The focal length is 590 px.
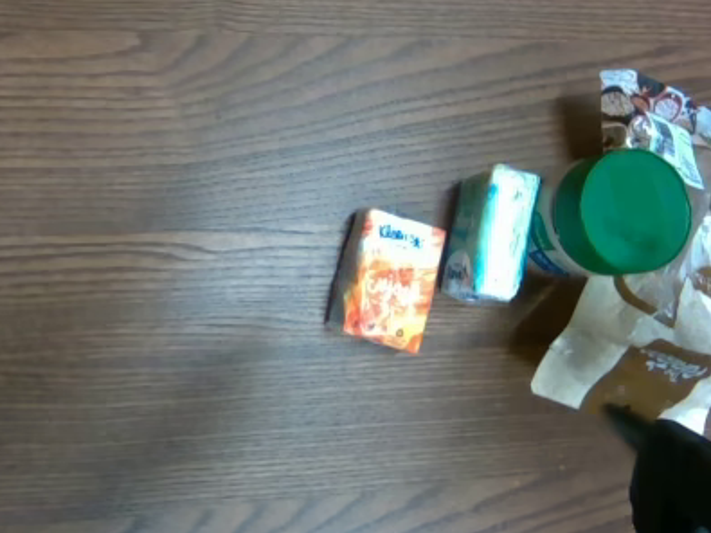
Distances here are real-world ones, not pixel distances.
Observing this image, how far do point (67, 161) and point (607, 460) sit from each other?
389mm

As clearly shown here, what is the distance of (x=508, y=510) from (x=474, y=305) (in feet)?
0.430

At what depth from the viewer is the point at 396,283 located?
1.124ft

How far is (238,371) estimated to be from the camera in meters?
0.343

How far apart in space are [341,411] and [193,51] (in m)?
0.237

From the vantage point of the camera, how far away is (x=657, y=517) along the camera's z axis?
9.9 centimetres

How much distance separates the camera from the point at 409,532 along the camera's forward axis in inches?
14.49

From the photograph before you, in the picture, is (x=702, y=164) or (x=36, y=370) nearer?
(x=36, y=370)

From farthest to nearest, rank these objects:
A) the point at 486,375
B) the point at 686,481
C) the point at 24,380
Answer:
the point at 486,375 → the point at 24,380 → the point at 686,481

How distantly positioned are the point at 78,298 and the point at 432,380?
0.722 ft

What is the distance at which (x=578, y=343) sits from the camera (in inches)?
14.35

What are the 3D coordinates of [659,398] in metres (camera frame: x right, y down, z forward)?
(0.187, 0.082, 0.390)

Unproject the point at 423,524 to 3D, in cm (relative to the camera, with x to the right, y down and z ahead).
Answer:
(4.1, 15.9, 37.1)

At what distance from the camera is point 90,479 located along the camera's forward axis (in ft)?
1.044

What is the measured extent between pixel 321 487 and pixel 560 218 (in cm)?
20.6

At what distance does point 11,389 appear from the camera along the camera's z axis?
12.11 inches

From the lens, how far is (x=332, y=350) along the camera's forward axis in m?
0.359

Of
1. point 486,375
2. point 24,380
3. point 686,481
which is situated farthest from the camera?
point 486,375

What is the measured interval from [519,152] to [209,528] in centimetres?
30.5

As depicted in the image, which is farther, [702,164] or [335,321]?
[702,164]

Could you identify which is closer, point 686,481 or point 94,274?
point 686,481

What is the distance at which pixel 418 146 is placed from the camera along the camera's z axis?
38.1cm

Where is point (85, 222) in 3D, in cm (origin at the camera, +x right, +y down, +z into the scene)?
(-15.6, -2.6, 32.2)
